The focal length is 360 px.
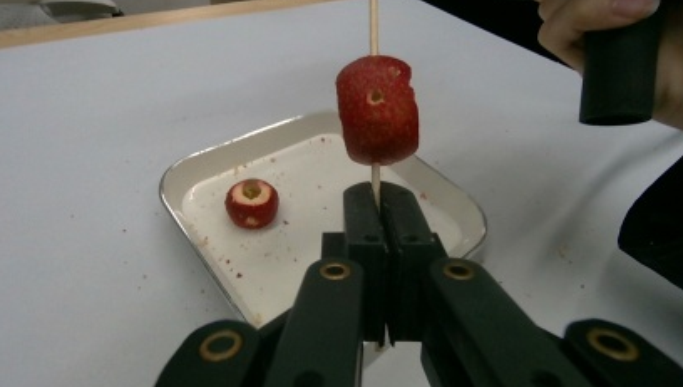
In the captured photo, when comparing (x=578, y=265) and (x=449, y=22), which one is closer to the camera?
(x=578, y=265)

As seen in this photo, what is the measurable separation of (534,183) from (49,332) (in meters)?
0.30

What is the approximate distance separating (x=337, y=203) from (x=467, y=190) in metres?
0.10

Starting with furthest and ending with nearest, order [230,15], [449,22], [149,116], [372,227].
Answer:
[449,22]
[230,15]
[149,116]
[372,227]

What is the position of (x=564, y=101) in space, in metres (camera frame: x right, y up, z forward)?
(0.232, 0.095, 0.375)

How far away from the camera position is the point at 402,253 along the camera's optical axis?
0.08 m

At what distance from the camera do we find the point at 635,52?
0.14 metres

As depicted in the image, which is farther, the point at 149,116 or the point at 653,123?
the point at 653,123

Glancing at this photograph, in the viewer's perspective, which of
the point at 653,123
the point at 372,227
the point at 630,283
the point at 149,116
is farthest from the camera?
the point at 653,123

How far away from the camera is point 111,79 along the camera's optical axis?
304 millimetres

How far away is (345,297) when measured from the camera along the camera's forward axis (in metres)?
0.06

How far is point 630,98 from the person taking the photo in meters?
0.14

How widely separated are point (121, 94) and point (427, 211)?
0.26 meters

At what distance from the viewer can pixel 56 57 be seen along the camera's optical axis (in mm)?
317

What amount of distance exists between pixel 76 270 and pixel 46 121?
0.14 m

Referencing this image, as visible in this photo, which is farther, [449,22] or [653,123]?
[449,22]

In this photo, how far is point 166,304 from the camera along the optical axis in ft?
0.57

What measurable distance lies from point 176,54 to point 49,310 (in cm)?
26.4

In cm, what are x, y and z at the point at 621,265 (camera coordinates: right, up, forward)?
(17.4, -4.5, 22.5)

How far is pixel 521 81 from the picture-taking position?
1.308 ft

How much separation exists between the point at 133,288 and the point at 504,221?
0.728 feet

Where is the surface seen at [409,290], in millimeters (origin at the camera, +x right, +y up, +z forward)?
(14, -20, 76)

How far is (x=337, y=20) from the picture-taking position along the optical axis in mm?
459
